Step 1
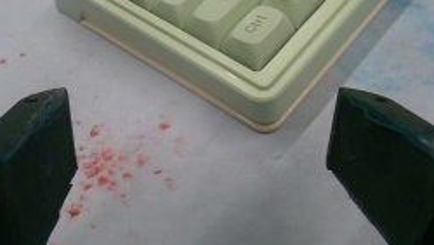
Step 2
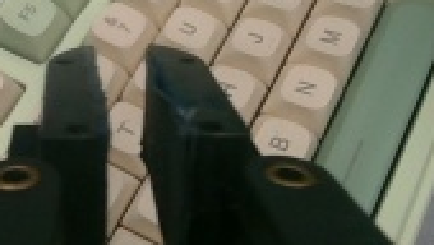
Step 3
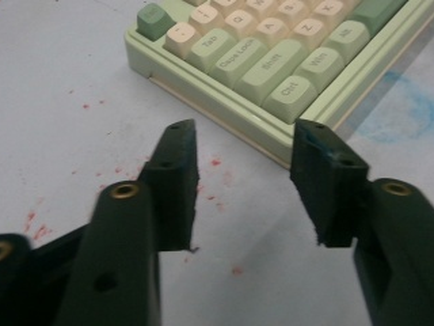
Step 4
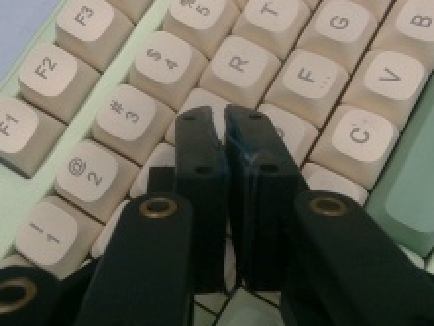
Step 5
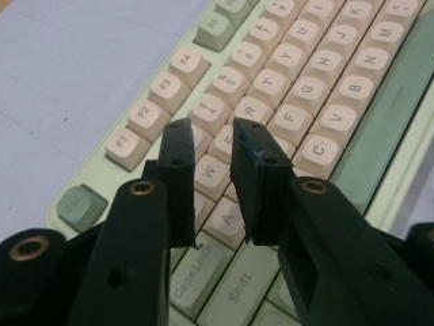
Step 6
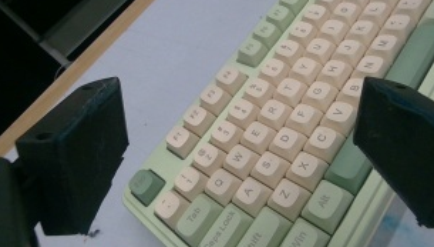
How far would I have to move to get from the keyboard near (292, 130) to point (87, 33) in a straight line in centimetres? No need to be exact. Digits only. 166
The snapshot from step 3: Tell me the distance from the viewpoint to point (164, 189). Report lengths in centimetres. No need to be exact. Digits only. 8
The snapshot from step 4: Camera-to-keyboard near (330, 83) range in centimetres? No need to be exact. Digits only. 11
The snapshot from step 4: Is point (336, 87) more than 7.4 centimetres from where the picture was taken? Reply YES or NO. YES.
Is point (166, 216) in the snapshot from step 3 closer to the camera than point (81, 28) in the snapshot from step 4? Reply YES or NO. YES.
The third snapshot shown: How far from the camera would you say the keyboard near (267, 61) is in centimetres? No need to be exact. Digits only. 15
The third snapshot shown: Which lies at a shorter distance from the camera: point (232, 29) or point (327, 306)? point (327, 306)
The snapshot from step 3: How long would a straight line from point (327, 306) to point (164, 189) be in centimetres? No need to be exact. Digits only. 8
